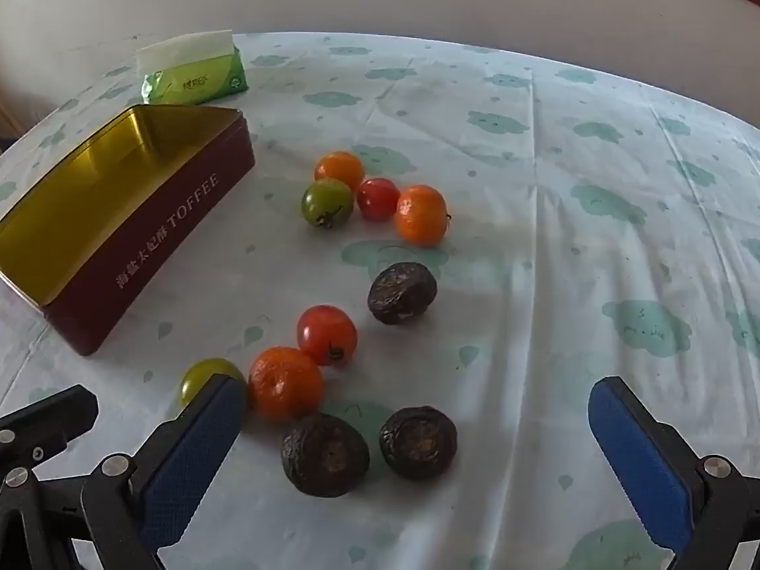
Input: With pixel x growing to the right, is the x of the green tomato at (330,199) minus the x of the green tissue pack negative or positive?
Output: Positive
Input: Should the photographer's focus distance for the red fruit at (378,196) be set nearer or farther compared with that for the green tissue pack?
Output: Nearer
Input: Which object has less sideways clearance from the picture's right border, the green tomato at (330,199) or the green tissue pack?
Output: The green tomato
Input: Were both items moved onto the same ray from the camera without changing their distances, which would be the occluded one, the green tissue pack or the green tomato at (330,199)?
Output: The green tissue pack
